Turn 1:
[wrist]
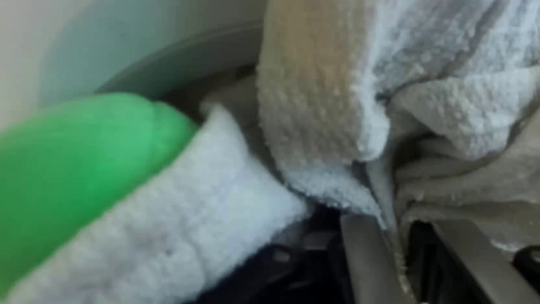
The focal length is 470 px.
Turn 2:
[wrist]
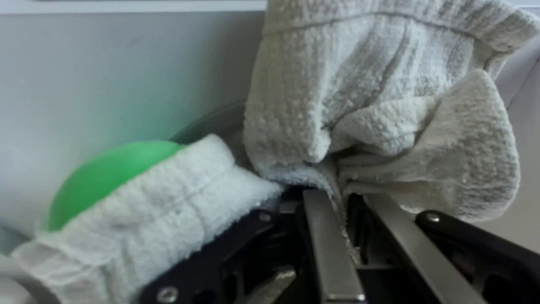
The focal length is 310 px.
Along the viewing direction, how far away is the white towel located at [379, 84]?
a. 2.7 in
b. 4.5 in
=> b
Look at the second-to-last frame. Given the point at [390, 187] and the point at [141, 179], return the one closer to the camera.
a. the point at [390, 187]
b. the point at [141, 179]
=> b
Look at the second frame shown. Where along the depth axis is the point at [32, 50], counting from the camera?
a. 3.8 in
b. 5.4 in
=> a
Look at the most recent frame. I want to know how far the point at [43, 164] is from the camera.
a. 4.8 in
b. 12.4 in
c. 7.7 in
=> a
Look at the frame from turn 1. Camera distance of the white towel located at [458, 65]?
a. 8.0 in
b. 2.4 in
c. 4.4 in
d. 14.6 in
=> c
